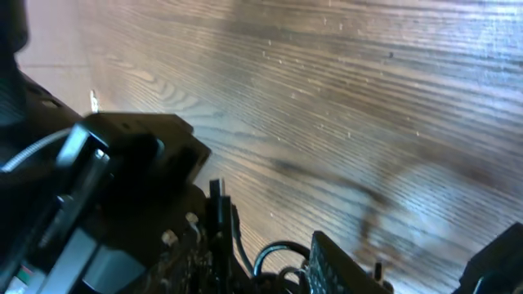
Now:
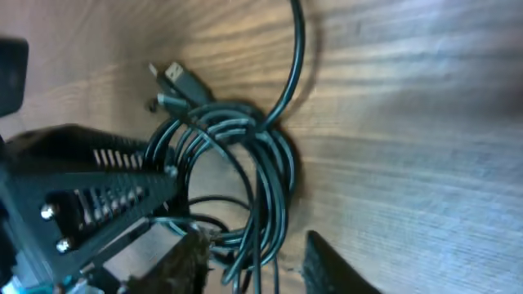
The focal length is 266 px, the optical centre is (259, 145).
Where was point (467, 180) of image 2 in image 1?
out of view
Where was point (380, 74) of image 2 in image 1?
out of view
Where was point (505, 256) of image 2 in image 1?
out of view
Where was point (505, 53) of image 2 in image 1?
out of view
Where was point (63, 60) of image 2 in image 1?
out of view
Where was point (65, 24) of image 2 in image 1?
out of view
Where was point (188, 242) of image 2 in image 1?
on the gripper
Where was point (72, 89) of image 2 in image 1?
out of view
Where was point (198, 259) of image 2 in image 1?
on the gripper
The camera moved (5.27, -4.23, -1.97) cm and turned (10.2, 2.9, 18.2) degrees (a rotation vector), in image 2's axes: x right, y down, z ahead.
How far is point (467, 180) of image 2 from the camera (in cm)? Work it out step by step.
In image 1: out of view, so can't triangulate
Estimated depth ≈ 11.0 cm
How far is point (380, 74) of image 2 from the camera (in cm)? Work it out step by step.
In image 1: out of view, so can't triangulate
Estimated depth ≈ 11.8 cm
